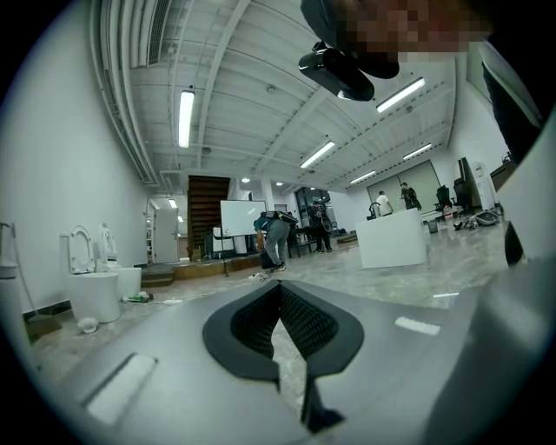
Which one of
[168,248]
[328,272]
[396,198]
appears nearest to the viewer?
[328,272]

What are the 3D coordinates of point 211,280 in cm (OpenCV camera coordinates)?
(-129.2, 117.3, 214.2)

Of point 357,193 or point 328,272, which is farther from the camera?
point 357,193

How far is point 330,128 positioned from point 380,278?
3145 mm

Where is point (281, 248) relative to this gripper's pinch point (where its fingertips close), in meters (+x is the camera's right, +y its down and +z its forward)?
(0.005, 0.539, 2.399)

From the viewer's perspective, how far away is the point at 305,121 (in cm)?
235.7

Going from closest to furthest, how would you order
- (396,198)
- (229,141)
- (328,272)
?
1. (328,272)
2. (229,141)
3. (396,198)

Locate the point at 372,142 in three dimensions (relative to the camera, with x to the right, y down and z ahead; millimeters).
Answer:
(2807, -2298, 3163)

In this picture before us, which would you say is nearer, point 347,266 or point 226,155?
point 347,266

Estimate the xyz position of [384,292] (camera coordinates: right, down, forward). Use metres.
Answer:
(0.742, 0.533, 0.706)

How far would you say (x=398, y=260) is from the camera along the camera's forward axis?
105.9cm

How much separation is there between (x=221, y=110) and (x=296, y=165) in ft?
8.037

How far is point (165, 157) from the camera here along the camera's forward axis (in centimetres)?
238.4

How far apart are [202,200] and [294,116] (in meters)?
3.596

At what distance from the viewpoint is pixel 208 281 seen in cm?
209.1

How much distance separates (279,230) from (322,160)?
2.995 metres

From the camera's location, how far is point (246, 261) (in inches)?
122.57

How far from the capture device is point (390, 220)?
1.142m

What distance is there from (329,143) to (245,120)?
193.3 cm

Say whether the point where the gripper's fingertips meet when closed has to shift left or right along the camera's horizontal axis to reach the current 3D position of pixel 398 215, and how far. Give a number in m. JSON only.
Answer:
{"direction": "right", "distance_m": 1.207}

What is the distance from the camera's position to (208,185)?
367.5 centimetres

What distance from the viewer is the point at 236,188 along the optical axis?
384.2cm

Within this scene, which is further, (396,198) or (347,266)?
(396,198)

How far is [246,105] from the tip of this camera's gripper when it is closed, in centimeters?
271.8

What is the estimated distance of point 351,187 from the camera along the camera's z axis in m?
5.848

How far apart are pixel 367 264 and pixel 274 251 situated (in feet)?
5.128

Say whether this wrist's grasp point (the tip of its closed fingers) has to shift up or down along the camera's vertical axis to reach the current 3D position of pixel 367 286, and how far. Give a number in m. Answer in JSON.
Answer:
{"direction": "down", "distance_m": 0.520}
